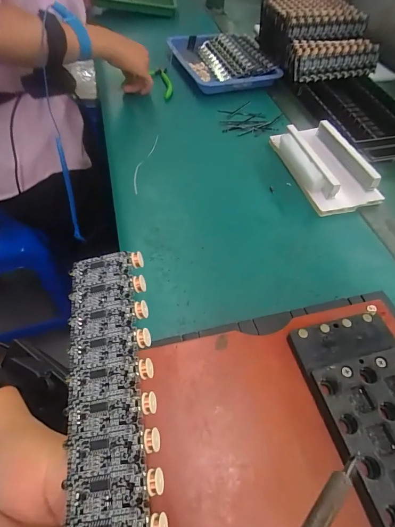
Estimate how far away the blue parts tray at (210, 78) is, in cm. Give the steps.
Edge pixels: (167, 39), (282, 75)
Actual size ≈ 24.5 cm
Apparent size = √((282 − 167)² + (75 − 39)²) = 121 px
Focal length ≈ 310 px
Distance from the camera = focal length × actual size ÷ apparent size = 310 × 24.5 ÷ 121 = 62.8 cm
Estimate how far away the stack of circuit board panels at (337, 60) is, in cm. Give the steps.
Edge pixels: (285, 62), (378, 59)
Actual size ≈ 17.2 cm
Apparent size = √((378 − 285)² + (62 − 59)²) = 93 px
Distance from the camera = focal length × actual size ÷ apparent size = 310 × 17.2 ÷ 93 = 57.3 cm
